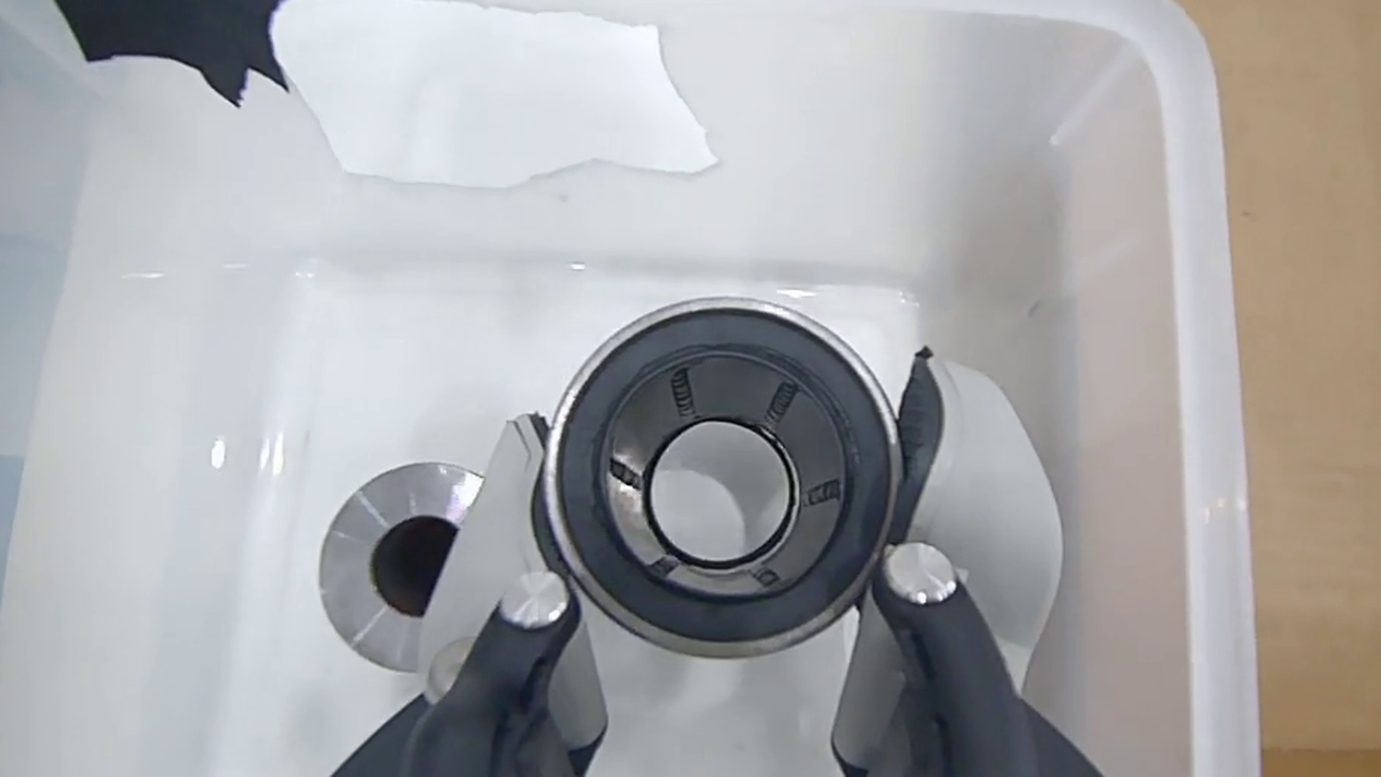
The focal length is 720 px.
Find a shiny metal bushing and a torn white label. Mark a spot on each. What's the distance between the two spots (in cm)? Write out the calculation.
Shiny metal bushing: at (391, 561), depth ≈ 13.2 cm
Torn white label: at (495, 101), depth ≈ 13.1 cm
Offset in the image plane ≈ 8.7 cm
Depth offset = 13.2 - 13.1 = 0.1 cm
Total distance = √(offset in the image plane² + depth offset²) = √(8.7² + 0.1²) = 8.7 cm
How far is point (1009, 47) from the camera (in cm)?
11.2
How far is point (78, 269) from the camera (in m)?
0.13
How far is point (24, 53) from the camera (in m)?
0.11
